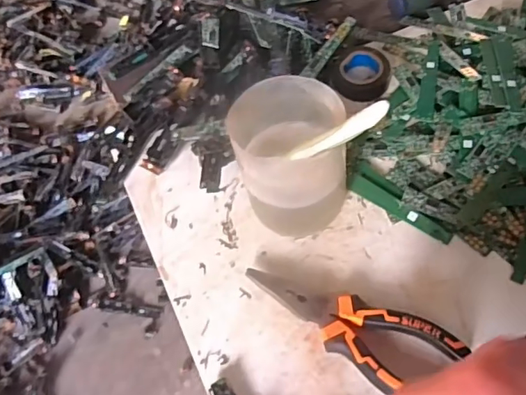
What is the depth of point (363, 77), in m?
0.482
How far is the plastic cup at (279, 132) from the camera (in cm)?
37.5
